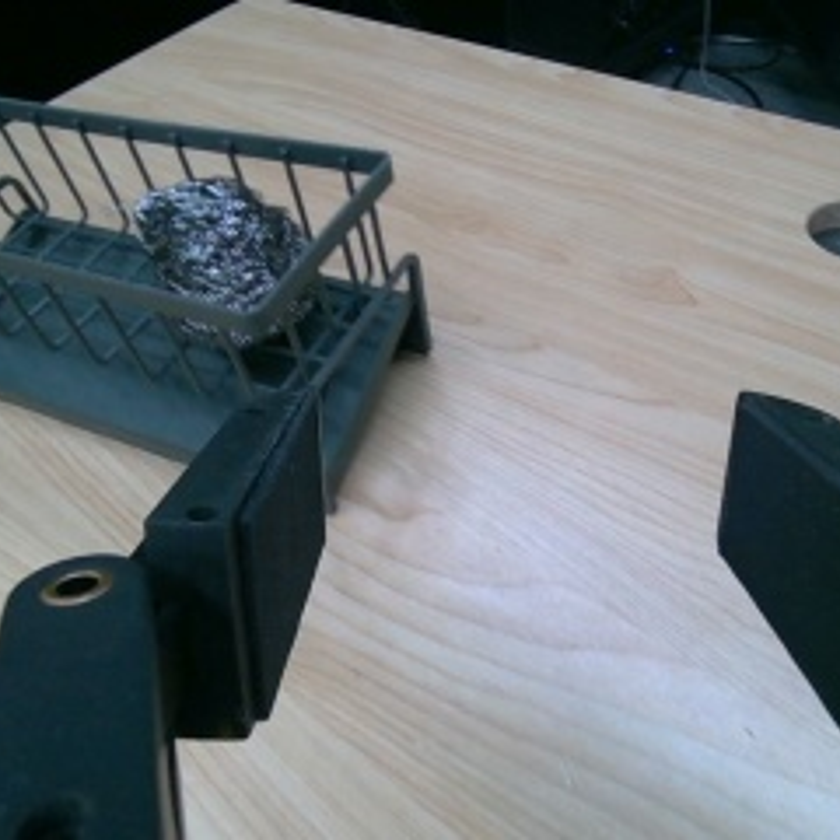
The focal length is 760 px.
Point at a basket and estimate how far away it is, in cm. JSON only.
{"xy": [12, 302], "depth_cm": 36.5}
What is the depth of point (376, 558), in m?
0.28
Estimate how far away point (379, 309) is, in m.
0.32
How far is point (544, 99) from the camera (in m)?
0.49
